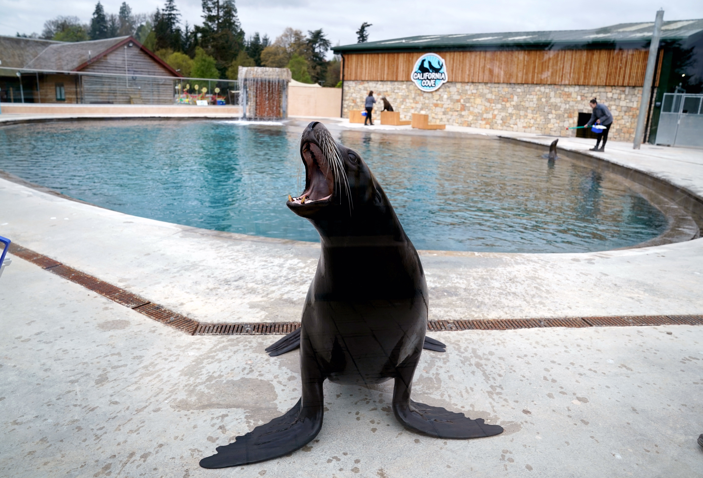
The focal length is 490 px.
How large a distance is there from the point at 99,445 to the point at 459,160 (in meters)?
11.7

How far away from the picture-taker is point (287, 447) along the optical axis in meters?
1.79

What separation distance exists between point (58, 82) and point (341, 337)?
1934 cm

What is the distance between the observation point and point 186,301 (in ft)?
10.1

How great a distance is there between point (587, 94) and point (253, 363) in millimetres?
22724

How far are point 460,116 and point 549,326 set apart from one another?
23.5m

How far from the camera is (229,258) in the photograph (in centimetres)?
398

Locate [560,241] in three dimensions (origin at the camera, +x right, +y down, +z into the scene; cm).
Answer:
(257, 3, 609)

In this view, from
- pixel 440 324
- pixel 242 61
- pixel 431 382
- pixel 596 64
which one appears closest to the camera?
pixel 431 382

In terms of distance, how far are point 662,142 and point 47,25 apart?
1779 centimetres

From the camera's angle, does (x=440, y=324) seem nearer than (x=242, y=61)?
Yes

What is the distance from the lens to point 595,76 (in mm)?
20969

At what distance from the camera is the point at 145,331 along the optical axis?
2660mm

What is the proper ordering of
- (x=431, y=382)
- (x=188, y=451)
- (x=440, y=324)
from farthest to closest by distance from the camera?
(x=440, y=324), (x=431, y=382), (x=188, y=451)

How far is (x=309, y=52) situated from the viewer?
15.5 feet

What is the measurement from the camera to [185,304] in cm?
304

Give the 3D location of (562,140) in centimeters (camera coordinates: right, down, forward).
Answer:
(788, -367, 1845)

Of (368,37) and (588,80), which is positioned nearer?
(368,37)

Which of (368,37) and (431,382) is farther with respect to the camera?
(368,37)

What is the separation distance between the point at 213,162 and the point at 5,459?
986 cm

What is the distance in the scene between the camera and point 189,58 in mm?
6609

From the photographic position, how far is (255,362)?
2391mm

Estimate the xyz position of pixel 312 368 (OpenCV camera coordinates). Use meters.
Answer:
(-0.15, 0.50, 1.92)
